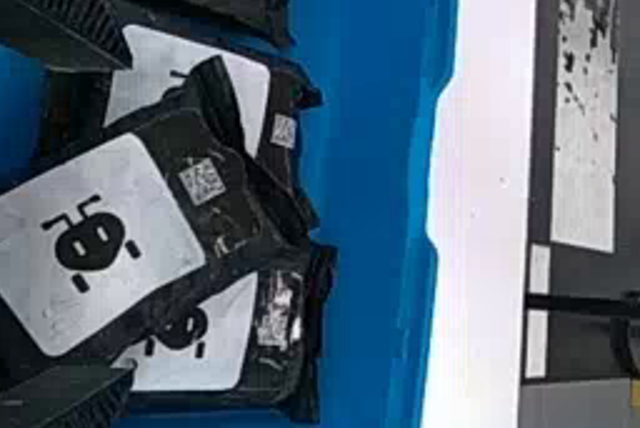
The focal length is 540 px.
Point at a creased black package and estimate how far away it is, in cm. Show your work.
Pixel: (56, 261)
Edge pixels: (51, 158), (135, 342)
Apparent size = √((135 − 51)² + (342 − 158)²) = 202 px
Physical size ≈ 7.0 cm
Distance = focal length × physical size ÷ apparent size = 540 × 7.0 ÷ 202 = 18.7 cm
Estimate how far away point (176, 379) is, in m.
0.219
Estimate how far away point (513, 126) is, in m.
0.424
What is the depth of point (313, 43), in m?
0.312
